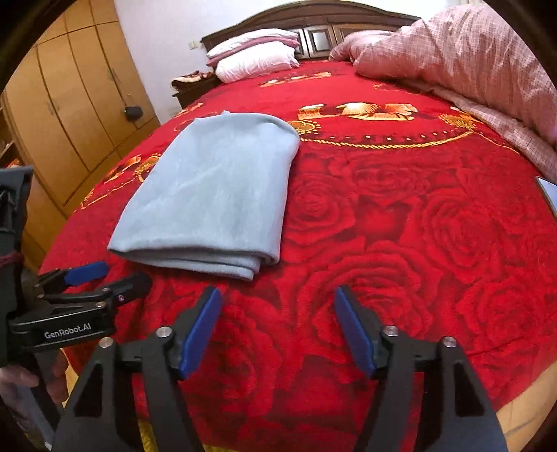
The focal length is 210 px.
Operator: Need the closer of the surface at x=162, y=80 and the surface at x=346, y=117 to the camera. Reply in plain English.
Robot: The surface at x=346, y=117 is in front.
Operator: Identify whichever of the surface at x=298, y=328 and the surface at x=337, y=388 lies farther from the camera. Reply in plain English.
Robot: Probably the surface at x=298, y=328.
Operator: Can you tell how far the surface at x=250, y=198 is from the camera? Reply in plain English.
Robot: 14.1 cm or so.
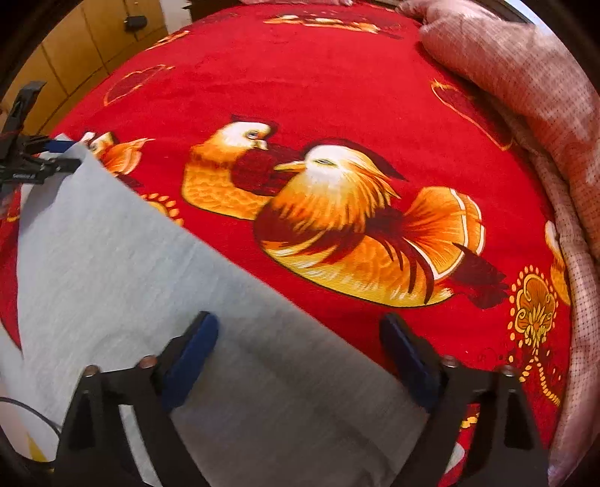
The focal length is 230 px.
Operator: Need the closer of the surface at x=385, y=308 and the surface at x=353, y=416 to the camera. Reply in plain English.
Robot: The surface at x=353, y=416 is in front.
Operator: Identify whichever of the surface at x=459, y=186 and the surface at x=407, y=110 lies farther from the camera. Reply in plain English.
Robot: Probably the surface at x=407, y=110.
Operator: Can you tell how far the surface at x=181, y=285 is from the camera? Reply in plain English.
Robot: 10.7 cm or so.
